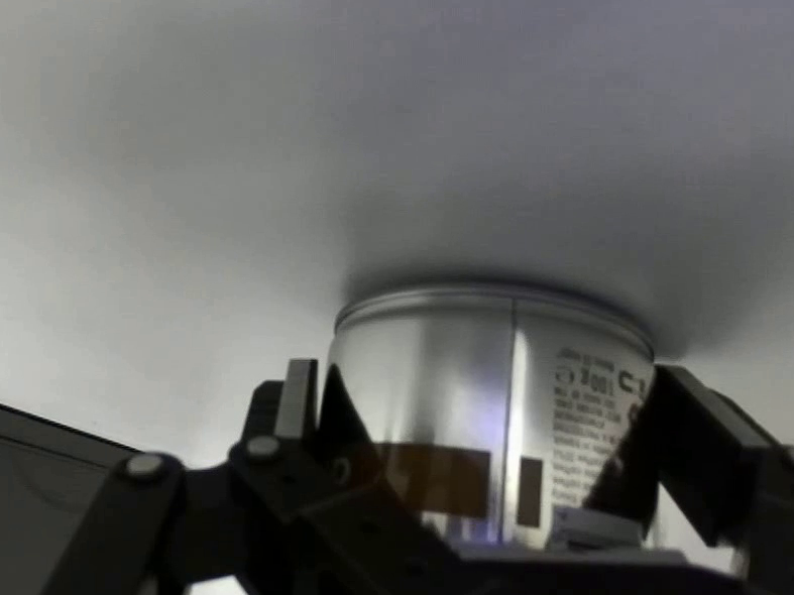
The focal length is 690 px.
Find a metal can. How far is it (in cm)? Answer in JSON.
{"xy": [494, 374], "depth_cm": 13.3}
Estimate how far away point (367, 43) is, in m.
0.084
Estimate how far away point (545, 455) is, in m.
0.128
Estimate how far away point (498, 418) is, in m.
0.130
